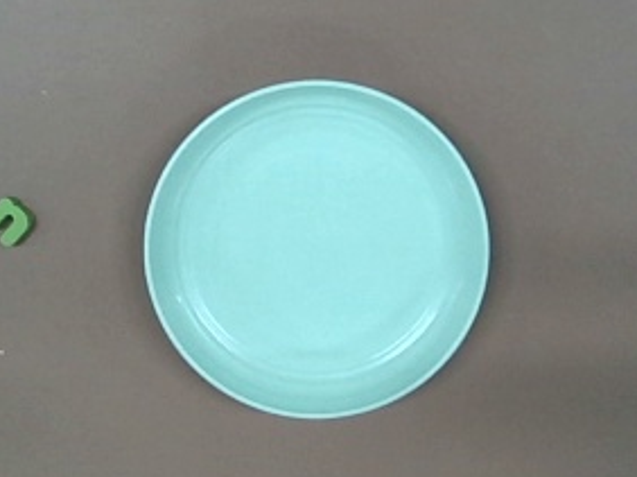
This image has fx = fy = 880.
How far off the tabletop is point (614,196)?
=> 0 mm
